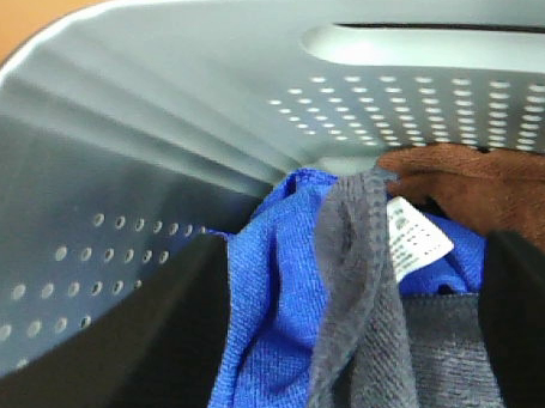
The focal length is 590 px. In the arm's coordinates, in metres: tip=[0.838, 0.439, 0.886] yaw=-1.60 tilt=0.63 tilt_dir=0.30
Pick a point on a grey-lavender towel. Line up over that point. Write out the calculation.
Grey-lavender towel: pixel (367, 363)
Going straight down, the gripper lands at: (372, 271)
Offset right in the image ≈ -0.002 m
Offset up in the image ≈ -0.021 m
Image right, in the arm's axes = (cos(yaw), sin(yaw)) = (cos(-1.60), sin(-1.60)) = (-0.029, -1.000)
Image up, in the arm's axes = (-sin(yaw), cos(yaw)) = (1.000, -0.029)
Move = offset right × image right + offset up × image up = -0.002 × (-0.029, -1.000) + (-0.021) × (1.000, -0.029) = (-0.021, 0.003) m
Target = tip + move = (0.838, 0.439) + (-0.021, 0.003) = (0.817, 0.442) m
Length of the move = √((-0.021)² + 0.003²) = 0.021 m
Lined up before the move (within 0.02 m)? 0.021 ≥ 0.02, so no
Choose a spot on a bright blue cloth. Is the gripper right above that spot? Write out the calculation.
Bright blue cloth: pixel (272, 303)
Going straight down, the gripper lands at: (372, 271)
Offset right in the image ≈ -0.039 m
Offset up in the image ≈ -0.010 m
Image right, in the arm's axes = (cos(yaw), sin(yaw)) = (cos(-1.60), sin(-1.60)) = (-0.029, -1.000)
Image up, in the arm's axes = (-sin(yaw), cos(yaw)) = (1.000, -0.029)
Move = offset right × image right + offset up × image up = -0.039 × (-0.029, -1.000) + (-0.010) × (1.000, -0.029) = (-0.009, 0.039) m
Target = tip + move = (0.838, 0.439) + (-0.009, 0.039) = (0.829, 0.478) m
Length of the move = √((-0.009)² + 0.039²) = 0.040 m
Lined up (within 0.02 m)? 0.040 ≥ 0.02, so no
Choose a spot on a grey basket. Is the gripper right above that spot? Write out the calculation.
Grey basket: pixel (152, 98)
Going straight down, the gripper lands at: (372, 271)
Offset right in the image ≈ -0.061 m
Offset up in the image ≈ 0.046 m
Image right, in the arm's axes = (cos(yaw), sin(yaw)) = (cos(-1.60), sin(-1.60)) = (-0.029, -1.000)
Image up, in the arm's axes = (-sin(yaw), cos(yaw)) = (1.000, -0.029)
Move = offset right × image right + offset up × image up = -0.061 × (-0.029, -1.000) + 0.046 × (1.000, -0.029) = (0.048, 0.060) m
Target = tip + move = (0.838, 0.439) + (0.048, 0.060) = (0.886, 0.499) m
Length of the move = √(0.048² + 0.060²) = 0.077 m
Lined up (within 0.02 m)? 0.077 ≥ 0.02, so no
